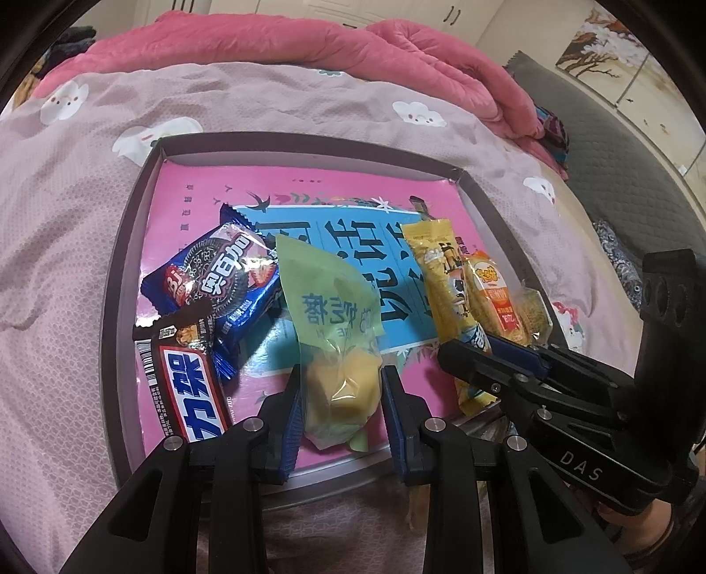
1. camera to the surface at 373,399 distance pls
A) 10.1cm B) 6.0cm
A) 10.1cm
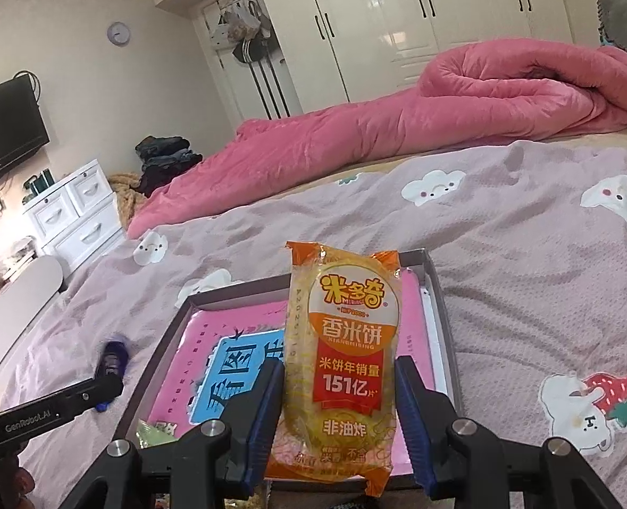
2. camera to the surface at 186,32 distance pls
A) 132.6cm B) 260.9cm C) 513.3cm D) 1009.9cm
B) 260.9cm
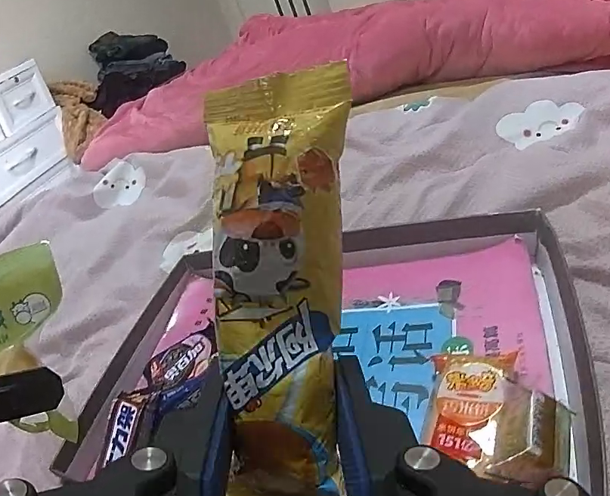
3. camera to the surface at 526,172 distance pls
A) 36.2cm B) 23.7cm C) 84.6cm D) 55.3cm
A) 36.2cm
